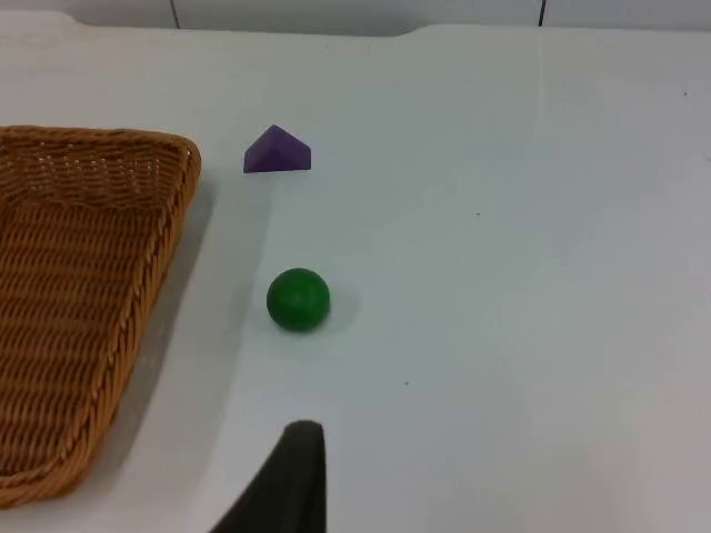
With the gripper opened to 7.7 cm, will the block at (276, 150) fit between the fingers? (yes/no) Yes
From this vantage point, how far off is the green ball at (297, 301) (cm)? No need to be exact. It's about 45 cm away.
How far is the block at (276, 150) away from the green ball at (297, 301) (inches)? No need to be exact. It's about 7 in.
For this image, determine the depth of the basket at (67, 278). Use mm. Roughly 507 mm from the viewpoint.
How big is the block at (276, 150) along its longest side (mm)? Approximately 56 mm.
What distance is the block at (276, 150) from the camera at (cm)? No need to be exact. Somewhere near 57 cm.
